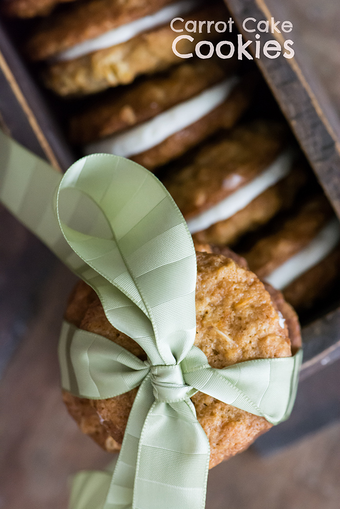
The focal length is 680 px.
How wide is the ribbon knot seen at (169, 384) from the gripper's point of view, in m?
0.015 meters or so.
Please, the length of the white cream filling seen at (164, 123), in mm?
around 60 millimeters
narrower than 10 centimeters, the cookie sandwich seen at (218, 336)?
Yep
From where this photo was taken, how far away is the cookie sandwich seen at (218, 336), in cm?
Estimated at 19.3 centimeters.
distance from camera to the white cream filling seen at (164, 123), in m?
Around 0.240 meters.
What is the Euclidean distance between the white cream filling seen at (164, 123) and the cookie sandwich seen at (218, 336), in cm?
Around 8.5 centimeters, point to point.
